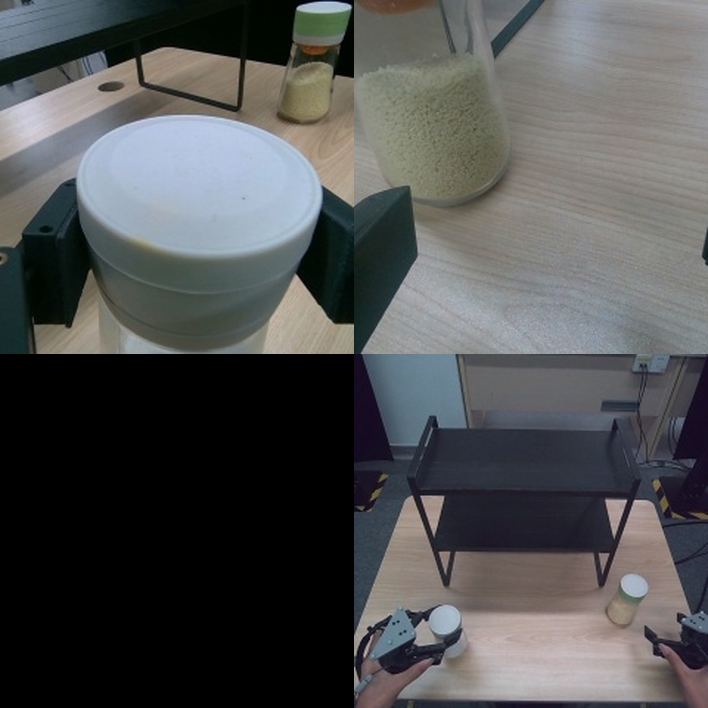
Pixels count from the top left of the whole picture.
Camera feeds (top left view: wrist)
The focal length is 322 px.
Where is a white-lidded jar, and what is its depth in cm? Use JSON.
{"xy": [198, 227], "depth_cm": 6.3}
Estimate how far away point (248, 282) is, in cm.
6.3
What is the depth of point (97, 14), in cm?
31.5
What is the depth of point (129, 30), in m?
0.276
